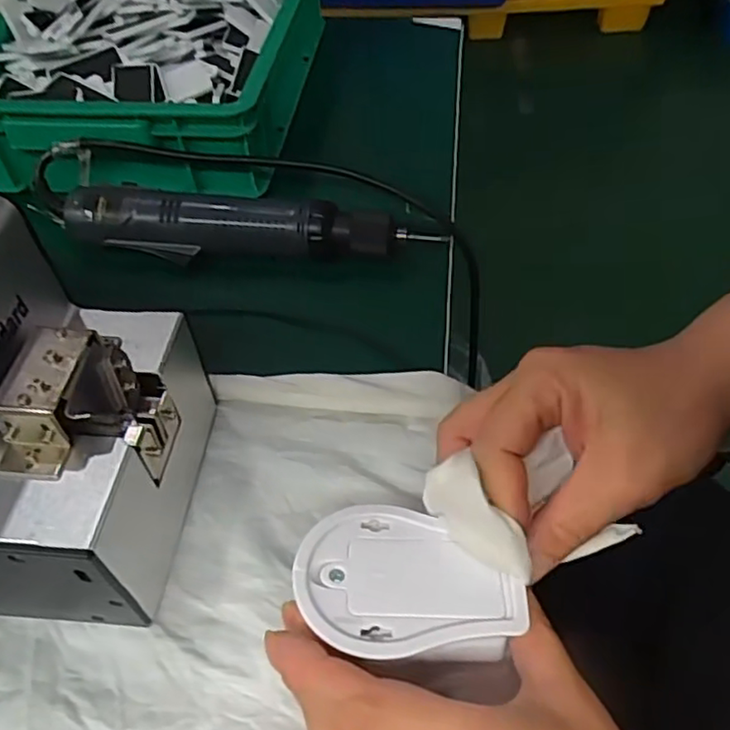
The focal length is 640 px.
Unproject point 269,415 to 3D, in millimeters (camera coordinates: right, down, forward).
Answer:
(-54, 29, 363)

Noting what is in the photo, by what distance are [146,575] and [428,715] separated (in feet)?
0.516

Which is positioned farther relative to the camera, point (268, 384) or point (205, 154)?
point (205, 154)

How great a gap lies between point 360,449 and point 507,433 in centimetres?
11.3

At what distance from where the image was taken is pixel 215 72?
0.528 metres

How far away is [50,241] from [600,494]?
40.9 cm

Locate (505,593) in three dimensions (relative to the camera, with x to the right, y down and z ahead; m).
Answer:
(0.055, 0.089, 0.249)

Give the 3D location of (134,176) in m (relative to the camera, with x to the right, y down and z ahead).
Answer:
(-0.176, -0.143, 0.489)

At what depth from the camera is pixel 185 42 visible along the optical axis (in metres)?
0.545

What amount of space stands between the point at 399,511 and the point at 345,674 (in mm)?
72

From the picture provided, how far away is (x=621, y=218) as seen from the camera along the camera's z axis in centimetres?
178.4

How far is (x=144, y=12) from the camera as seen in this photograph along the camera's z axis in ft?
1.803

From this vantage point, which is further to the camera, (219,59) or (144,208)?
(219,59)

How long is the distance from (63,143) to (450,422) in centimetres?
35.5

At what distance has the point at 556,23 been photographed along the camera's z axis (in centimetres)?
197.6

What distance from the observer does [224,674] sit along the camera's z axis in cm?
27.6

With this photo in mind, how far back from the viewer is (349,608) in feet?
0.795

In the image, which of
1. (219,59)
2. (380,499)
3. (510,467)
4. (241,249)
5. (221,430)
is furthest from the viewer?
(219,59)

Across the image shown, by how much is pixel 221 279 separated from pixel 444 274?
0.153 m

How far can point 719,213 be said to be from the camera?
1.676m

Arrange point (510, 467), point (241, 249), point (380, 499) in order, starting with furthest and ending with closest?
point (241, 249) > point (380, 499) > point (510, 467)

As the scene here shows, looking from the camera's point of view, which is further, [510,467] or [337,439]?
[337,439]

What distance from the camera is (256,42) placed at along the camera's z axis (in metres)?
0.572
